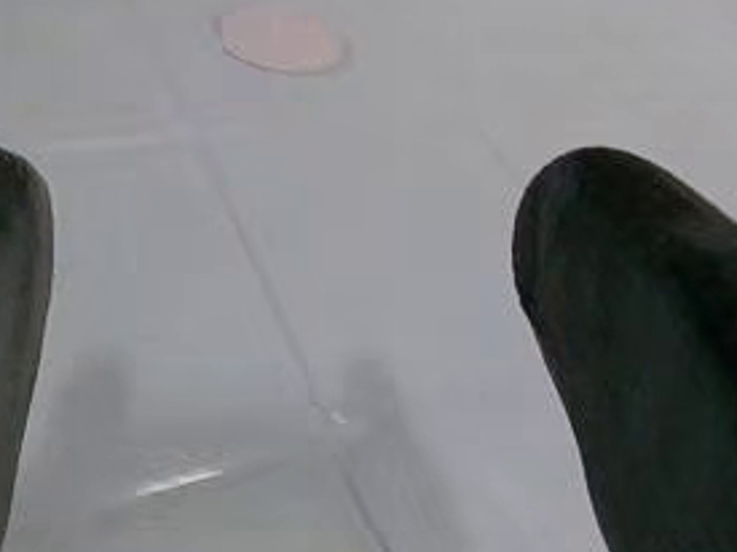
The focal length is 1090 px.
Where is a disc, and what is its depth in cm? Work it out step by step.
Location: (282, 38)
Endpoints: (219, 34), (347, 47)
Span in pixels = √((347 − 219)² + (47 − 34)²) = 129 px
Physical span ≈ 4.8 cm
Distance = focal length × physical span ÷ span in pixels = 1090 × 4.8 ÷ 129 = 40.6 cm
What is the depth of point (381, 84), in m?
0.38
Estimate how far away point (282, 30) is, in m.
0.40
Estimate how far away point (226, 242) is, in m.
0.28
